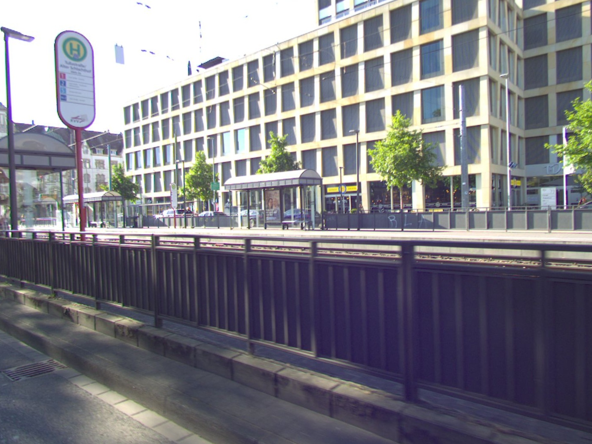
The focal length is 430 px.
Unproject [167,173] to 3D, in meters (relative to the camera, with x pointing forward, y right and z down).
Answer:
(62.93, -18.87, -7.02)

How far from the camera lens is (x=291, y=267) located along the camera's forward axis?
7.66 m

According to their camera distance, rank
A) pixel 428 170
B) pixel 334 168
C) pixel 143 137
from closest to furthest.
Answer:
1. pixel 428 170
2. pixel 334 168
3. pixel 143 137

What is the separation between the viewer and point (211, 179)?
47145mm

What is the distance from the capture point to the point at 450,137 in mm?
35310

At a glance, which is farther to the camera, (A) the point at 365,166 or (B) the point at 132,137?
(B) the point at 132,137

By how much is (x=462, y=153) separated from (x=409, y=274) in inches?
1245

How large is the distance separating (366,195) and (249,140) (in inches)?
695

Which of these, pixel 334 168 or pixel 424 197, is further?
pixel 334 168

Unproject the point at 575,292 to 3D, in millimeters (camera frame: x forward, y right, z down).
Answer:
(4918, 3175, 775)

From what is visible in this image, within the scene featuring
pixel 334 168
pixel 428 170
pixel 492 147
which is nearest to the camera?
pixel 428 170

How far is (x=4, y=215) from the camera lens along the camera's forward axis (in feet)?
31.2

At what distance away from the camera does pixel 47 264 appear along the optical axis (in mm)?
6408

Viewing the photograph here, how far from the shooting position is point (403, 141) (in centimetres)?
3062

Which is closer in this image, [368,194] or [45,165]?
[45,165]

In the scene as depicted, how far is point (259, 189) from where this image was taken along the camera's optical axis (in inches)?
970

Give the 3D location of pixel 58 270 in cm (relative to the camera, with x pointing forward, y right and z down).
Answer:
(605, -336, 66)

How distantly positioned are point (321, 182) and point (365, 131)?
20687 mm

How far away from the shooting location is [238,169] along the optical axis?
52816 mm

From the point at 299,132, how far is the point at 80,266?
4171 centimetres

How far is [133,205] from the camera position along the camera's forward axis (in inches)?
2400

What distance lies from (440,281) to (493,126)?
33.0 m

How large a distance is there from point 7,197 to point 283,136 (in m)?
39.4
